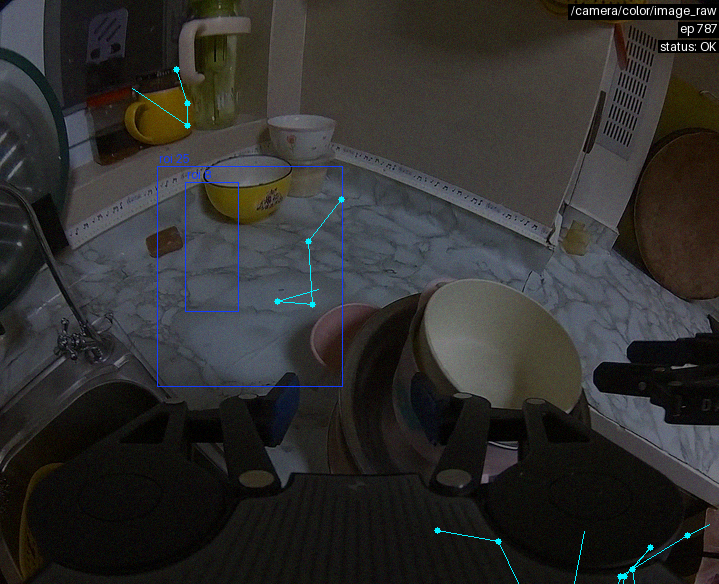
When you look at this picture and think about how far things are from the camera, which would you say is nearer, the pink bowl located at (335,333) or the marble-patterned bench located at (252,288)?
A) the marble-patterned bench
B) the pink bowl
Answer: B) the pink bowl
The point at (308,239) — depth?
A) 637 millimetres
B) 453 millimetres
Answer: B) 453 millimetres
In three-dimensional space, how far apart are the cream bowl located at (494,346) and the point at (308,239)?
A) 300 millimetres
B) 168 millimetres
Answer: A) 300 millimetres
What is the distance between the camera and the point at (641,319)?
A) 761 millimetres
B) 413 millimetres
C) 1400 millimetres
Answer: B) 413 millimetres
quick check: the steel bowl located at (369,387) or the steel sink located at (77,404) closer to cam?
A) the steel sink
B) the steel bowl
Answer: B) the steel bowl
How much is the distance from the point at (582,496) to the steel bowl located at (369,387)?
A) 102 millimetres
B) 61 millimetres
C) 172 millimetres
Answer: C) 172 millimetres
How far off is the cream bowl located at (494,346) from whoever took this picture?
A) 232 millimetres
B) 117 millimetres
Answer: A) 232 millimetres
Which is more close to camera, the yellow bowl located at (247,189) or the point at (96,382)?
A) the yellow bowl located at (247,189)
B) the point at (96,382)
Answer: B) the point at (96,382)
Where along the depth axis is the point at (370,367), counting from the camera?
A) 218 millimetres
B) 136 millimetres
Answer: A) 218 millimetres
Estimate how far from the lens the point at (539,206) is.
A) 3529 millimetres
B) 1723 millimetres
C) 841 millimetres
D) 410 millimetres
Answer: D) 410 millimetres
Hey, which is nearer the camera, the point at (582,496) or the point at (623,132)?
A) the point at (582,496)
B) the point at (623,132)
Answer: A) the point at (582,496)
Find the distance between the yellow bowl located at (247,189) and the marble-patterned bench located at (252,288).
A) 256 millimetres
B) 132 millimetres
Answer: B) 132 millimetres
